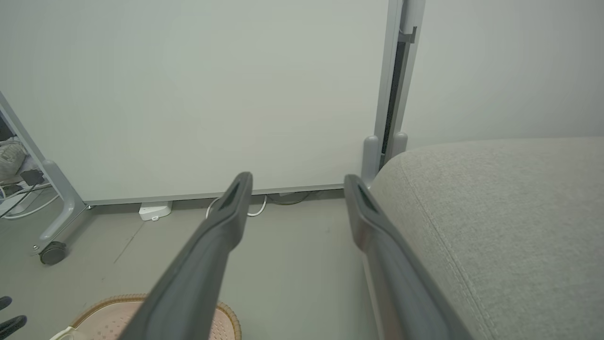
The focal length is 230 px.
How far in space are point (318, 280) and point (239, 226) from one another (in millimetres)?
527

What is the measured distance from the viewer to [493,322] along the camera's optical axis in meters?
0.162

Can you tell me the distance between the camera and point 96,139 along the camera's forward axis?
0.601 meters

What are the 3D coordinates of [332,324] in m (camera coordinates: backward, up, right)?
(-0.464, -0.319, 0.068)

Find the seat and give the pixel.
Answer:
(510,222)

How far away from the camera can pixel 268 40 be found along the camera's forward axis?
0.487 m

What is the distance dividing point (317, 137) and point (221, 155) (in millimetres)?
272

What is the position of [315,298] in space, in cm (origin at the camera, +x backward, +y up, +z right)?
(-51.1, -29.0, 3.7)

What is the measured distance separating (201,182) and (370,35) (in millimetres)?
592

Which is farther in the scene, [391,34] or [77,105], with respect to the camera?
[77,105]

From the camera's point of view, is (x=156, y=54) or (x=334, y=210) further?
(x=334, y=210)

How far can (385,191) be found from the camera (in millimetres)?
347

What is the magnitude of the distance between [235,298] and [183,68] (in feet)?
1.758

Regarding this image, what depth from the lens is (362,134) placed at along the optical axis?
0.621 meters

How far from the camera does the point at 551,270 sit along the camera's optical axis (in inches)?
6.66

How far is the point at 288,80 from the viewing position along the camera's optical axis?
1.753 ft

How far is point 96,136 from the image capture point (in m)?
0.598

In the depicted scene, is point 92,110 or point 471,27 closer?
point 471,27
